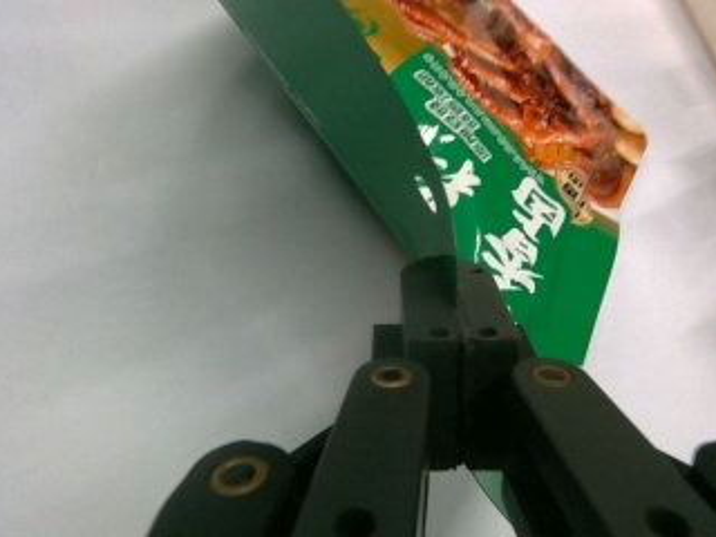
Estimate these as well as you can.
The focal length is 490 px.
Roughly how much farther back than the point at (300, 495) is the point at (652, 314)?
5.3 inches.
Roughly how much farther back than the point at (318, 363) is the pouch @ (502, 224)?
1.0 inches.
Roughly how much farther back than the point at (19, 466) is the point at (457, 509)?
1.3 inches.
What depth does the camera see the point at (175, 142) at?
5.6 inches.
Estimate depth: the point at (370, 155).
4.9 inches.
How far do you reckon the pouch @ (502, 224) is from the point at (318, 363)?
3.1 inches.
